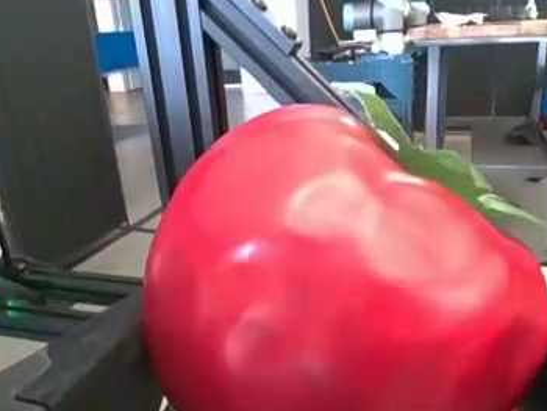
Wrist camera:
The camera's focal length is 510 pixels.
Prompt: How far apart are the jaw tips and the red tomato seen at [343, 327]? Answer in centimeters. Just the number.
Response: 3.9

